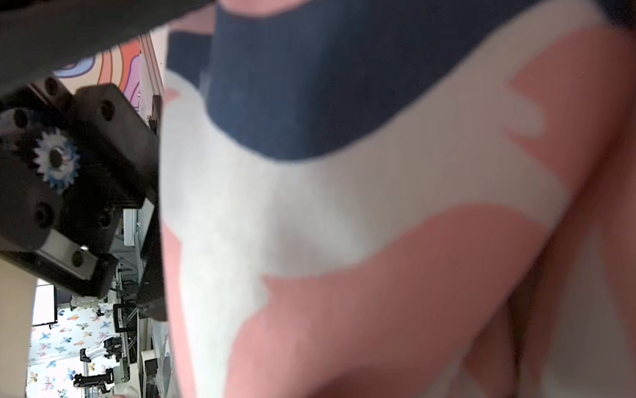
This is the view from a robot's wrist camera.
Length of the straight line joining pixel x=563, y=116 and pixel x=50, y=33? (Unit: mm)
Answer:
approx. 81 millimeters
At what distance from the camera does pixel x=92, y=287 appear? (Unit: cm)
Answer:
approx. 15.3 centimeters
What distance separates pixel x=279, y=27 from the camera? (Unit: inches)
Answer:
approx. 2.2 inches
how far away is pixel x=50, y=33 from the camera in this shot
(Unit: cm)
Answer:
approx. 6.7 centimeters
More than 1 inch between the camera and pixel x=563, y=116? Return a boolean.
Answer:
true
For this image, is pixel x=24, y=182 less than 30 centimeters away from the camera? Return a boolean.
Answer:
true
